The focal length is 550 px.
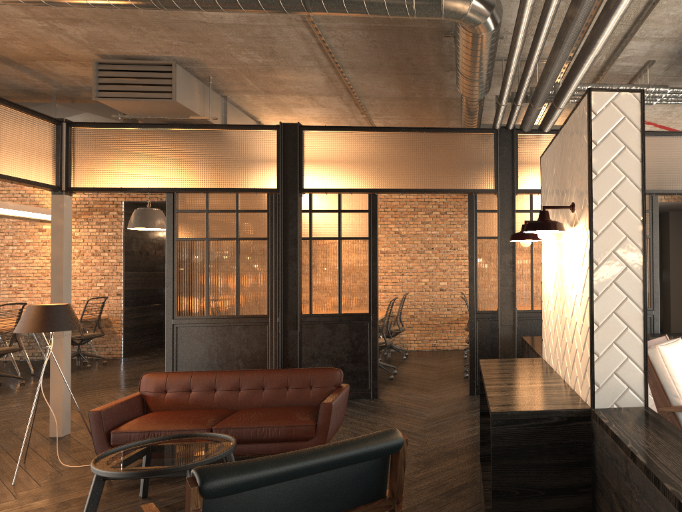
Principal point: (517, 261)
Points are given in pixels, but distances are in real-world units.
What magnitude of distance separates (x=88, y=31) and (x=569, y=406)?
4237 millimetres

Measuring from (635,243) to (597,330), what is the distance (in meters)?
0.38

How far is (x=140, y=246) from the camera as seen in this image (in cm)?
983

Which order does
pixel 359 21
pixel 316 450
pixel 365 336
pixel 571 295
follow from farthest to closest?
pixel 365 336 → pixel 359 21 → pixel 571 295 → pixel 316 450

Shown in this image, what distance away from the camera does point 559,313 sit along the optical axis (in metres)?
2.92

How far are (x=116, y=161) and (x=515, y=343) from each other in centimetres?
391

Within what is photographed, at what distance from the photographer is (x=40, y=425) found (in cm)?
514

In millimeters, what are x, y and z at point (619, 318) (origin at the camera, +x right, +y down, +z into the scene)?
(414, 229, 2239)

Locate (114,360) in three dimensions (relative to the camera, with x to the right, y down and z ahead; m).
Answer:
(-6.59, 1.62, 9.09)

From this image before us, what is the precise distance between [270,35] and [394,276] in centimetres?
613

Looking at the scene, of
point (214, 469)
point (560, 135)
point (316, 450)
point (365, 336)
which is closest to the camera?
point (214, 469)

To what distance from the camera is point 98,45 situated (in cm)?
414

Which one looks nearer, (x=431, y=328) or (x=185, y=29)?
(x=185, y=29)

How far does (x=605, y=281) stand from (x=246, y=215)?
505 centimetres

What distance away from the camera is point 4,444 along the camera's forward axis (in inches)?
180

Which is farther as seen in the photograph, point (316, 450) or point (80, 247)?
point (80, 247)

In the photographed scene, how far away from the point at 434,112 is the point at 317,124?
1475 millimetres

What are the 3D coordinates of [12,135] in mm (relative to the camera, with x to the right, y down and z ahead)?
(-3930, -985, 4314)

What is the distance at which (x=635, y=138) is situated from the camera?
2254mm

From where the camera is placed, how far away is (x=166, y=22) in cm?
377

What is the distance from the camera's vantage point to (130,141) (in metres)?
4.92

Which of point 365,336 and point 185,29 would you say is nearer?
point 185,29

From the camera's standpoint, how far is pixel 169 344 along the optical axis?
5.88 metres
